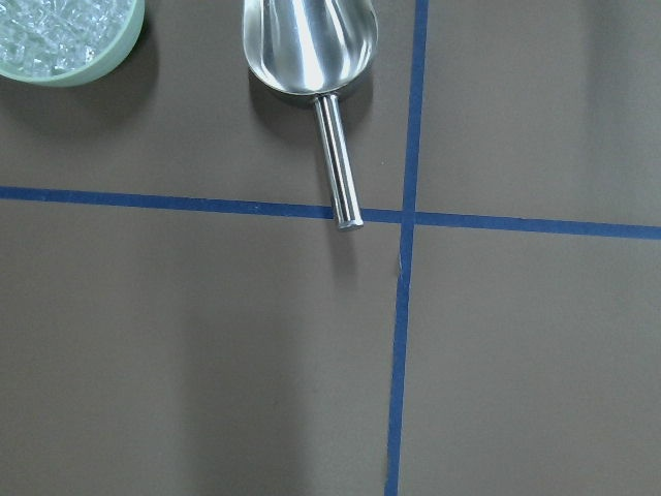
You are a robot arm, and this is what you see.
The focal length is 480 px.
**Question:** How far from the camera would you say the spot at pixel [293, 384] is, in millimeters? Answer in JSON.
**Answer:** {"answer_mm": 367}

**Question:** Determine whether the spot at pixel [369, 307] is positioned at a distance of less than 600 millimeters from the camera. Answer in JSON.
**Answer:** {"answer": true}

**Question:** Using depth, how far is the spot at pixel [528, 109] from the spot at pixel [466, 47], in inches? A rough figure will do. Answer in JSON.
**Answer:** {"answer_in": 3}

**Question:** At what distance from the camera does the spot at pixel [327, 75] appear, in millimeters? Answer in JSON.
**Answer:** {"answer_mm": 352}

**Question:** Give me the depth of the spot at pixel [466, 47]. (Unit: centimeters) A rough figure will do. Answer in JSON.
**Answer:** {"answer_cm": 37}

